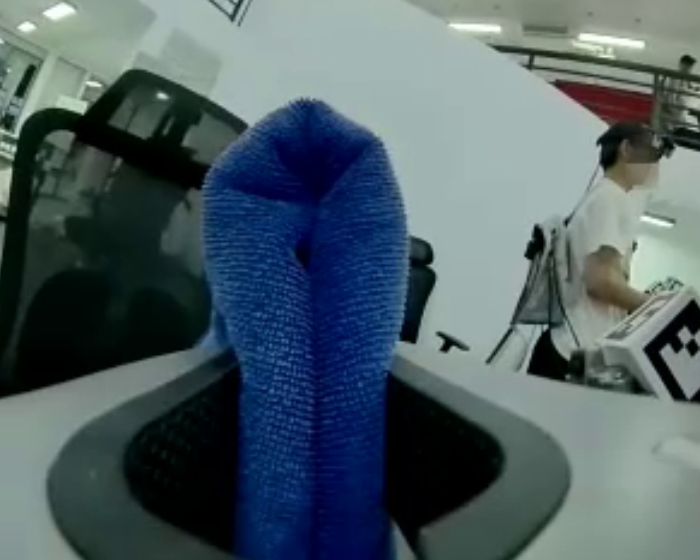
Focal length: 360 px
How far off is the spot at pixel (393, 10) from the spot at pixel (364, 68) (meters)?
0.598 m
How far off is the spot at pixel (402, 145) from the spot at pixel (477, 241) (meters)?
0.837 m
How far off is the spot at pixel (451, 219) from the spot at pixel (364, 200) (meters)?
2.345 m
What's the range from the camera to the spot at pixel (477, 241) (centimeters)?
227.0 cm
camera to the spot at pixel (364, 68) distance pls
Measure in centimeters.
255.6 cm
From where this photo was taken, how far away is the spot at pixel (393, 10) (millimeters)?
2460 mm
